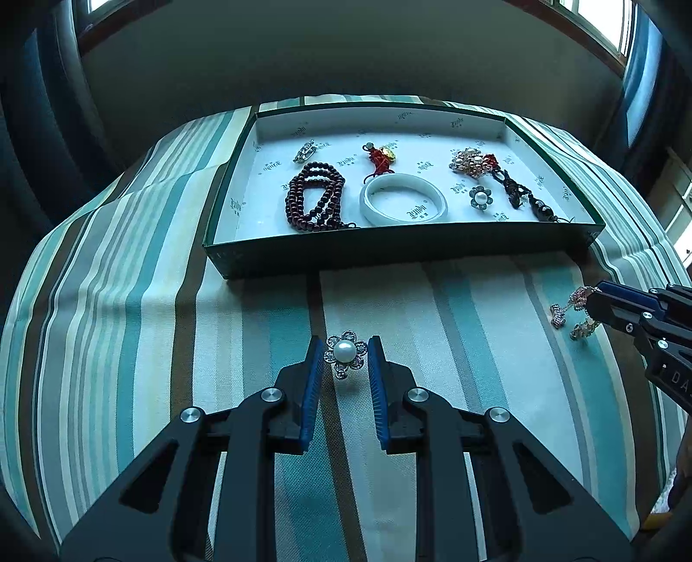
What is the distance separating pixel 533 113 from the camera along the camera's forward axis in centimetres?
65.7

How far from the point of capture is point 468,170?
23.4 cm

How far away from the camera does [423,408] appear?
0.071 meters

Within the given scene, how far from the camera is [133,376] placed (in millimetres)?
128

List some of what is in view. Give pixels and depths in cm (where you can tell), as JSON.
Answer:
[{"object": "black cord pendant", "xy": [518, 195]}, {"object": "dark red bead string", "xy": [316, 197]}, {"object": "red-cord charm", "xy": [380, 158]}, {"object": "pearl flower ring", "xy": [479, 198]}, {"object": "pearl brooch", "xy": [469, 163], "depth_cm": 22.8}, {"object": "green box", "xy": [402, 251], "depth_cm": 16.3}]

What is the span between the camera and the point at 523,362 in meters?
0.134

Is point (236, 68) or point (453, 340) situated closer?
point (453, 340)

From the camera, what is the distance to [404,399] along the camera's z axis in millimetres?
77

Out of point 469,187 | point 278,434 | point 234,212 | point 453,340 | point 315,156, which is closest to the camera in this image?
point 278,434

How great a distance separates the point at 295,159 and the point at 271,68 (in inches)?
20.71

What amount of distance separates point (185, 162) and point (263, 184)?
0.183m

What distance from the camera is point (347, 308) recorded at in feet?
0.517

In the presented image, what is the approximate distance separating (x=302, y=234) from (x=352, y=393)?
0.089 m

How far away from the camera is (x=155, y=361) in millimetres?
135

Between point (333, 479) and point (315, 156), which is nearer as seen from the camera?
point (333, 479)

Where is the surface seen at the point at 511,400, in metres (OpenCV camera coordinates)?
(0.097, 0.071, 0.122)

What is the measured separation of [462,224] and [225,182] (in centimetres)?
17.1

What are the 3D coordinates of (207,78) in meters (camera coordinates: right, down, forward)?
(-0.365, -0.533, 0.478)
